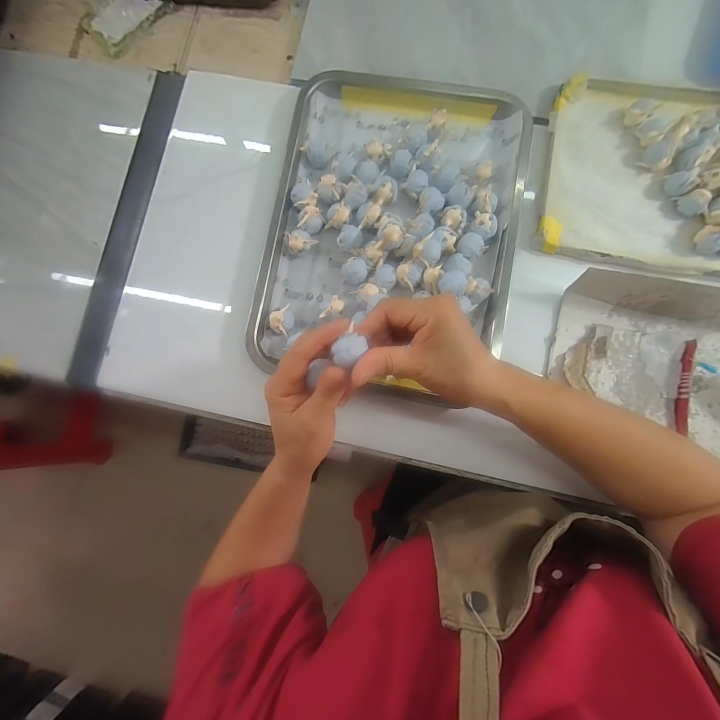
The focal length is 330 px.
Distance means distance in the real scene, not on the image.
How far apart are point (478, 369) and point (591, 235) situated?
0.26 m

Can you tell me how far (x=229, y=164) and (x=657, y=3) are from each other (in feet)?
1.79

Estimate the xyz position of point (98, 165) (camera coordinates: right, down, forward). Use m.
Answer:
(-0.325, -0.242, 0.411)

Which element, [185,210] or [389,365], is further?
[185,210]

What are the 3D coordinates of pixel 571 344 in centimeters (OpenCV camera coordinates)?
(22.3, -1.7, 34.6)

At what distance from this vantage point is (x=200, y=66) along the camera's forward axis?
425 millimetres

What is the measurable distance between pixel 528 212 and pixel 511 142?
0.08 m

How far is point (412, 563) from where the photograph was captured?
26.1cm

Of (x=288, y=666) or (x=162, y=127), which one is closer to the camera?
(x=288, y=666)

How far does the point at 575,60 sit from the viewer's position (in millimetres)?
376

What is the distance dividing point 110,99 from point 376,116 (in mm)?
346

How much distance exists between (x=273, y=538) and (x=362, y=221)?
0.33 meters

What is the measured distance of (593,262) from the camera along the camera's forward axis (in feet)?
1.15

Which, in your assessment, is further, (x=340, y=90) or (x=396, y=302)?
(x=340, y=90)

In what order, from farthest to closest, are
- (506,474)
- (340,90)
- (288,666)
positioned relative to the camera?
(340,90) > (506,474) > (288,666)

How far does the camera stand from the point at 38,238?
15.86 inches

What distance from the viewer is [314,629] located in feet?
0.79

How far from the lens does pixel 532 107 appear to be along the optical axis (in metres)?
0.38

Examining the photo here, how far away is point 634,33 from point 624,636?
59.9 centimetres

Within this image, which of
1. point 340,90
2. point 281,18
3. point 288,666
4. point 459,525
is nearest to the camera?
point 288,666

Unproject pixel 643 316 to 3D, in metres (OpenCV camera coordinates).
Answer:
(0.300, -0.046, 0.347)

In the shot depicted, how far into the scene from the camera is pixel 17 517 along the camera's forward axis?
4.318ft

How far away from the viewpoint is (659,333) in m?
0.34
